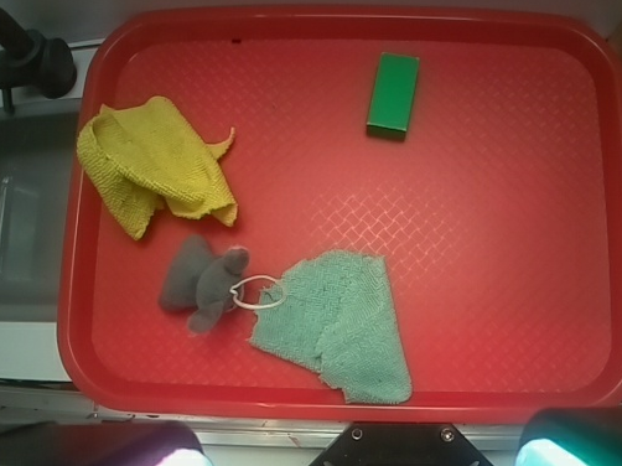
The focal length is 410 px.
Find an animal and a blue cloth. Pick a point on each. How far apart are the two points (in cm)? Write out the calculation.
Animal: pixel (200, 281), depth ≈ 25.2 cm
Blue cloth: pixel (340, 320), depth ≈ 28.1 cm
Gap in the image plane ≈ 9.0 cm
Depth gap = 28.1 − 25.2 = 2.9 cm
Straight-line distance = √(gap in the image plane² + depth gap²) = √(9.0² + 2.9²) = 9.5 cm
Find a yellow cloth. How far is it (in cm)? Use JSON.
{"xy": [154, 166], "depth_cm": 26.5}
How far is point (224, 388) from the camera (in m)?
0.28
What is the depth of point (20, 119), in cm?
31.4
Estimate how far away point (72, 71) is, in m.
0.31
